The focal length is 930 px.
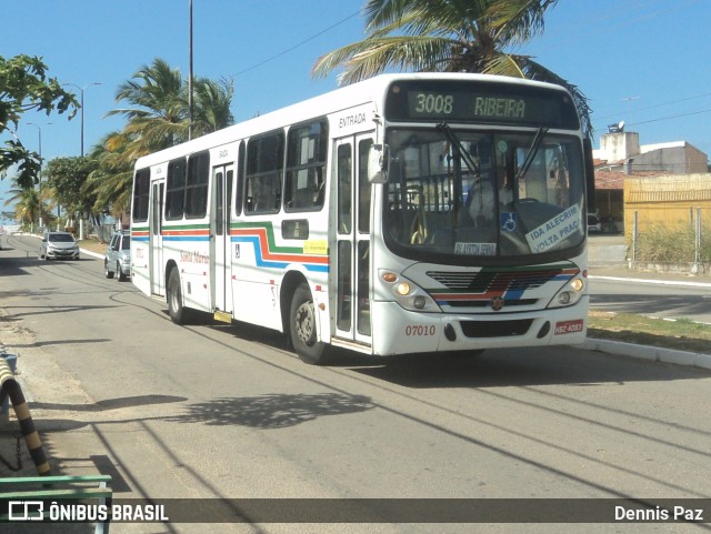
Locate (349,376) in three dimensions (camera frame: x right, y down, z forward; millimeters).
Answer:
(-72, 1299, 10922)

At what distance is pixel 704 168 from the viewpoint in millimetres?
69562

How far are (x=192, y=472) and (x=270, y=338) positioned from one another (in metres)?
8.33

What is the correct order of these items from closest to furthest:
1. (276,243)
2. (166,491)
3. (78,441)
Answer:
(166,491)
(78,441)
(276,243)

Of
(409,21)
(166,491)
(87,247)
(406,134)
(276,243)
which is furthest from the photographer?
(87,247)

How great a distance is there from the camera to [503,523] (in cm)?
549

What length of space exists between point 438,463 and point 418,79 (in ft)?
15.3

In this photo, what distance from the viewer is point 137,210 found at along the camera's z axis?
20.1 metres

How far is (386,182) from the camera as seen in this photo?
957 cm

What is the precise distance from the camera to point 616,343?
12.6m

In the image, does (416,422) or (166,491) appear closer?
(166,491)

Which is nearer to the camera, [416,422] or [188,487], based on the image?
[188,487]

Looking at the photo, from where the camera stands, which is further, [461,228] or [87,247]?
[87,247]

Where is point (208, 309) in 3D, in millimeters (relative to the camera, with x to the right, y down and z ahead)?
(-2407, 690, 15125)

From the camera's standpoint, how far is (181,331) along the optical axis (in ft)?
52.9

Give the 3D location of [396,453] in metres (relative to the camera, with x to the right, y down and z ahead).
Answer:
(0.31, 1.45, 7.18)

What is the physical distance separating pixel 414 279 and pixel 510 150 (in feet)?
6.04

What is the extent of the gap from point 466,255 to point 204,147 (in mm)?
6982

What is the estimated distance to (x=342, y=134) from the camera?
10.6m

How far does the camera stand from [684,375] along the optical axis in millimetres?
10766

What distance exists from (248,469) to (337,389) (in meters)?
3.29

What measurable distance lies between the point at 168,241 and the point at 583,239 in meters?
9.36

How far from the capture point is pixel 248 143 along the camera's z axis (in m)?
13.5
